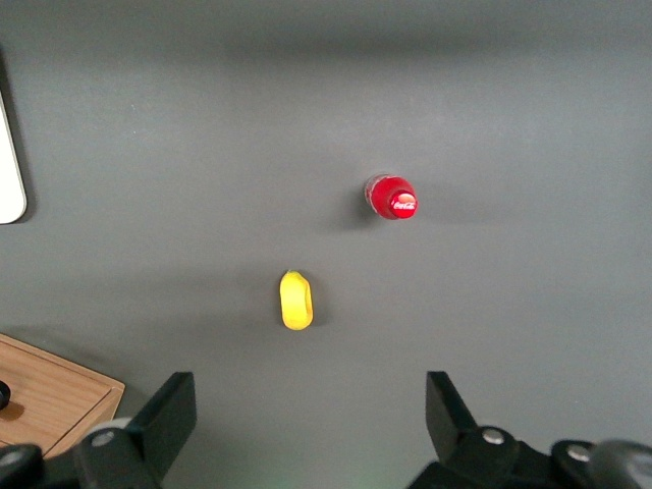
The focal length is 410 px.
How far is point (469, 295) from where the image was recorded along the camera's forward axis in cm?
61.5

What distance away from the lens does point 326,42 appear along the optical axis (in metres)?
0.529

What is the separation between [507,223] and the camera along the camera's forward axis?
591 mm

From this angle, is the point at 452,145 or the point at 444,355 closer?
the point at 452,145

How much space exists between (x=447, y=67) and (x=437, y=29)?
0.163 feet

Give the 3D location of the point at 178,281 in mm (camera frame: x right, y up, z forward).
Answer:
(-225, -59, 593)

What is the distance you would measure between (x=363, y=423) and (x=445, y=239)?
0.325 m

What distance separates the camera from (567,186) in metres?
0.584

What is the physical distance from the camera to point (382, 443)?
0.666m

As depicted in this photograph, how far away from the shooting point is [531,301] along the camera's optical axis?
0.622m

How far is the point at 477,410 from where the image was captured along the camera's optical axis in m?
0.694

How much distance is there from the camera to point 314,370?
0.633m

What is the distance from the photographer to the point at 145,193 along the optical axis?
0.564m

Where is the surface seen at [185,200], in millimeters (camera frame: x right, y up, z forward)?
(-205, 58, 567)

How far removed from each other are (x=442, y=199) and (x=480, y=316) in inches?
7.68

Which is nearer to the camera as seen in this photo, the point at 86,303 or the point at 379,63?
the point at 379,63

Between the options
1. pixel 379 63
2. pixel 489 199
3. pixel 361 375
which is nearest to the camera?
pixel 379 63

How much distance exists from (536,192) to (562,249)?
0.099m

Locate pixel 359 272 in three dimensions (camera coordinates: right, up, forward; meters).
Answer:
(0.040, -0.046, 0.599)

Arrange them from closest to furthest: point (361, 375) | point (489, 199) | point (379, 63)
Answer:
point (379, 63) < point (489, 199) < point (361, 375)

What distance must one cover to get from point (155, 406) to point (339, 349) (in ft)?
1.731

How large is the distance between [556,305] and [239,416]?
0.524m

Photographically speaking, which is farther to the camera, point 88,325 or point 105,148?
point 88,325
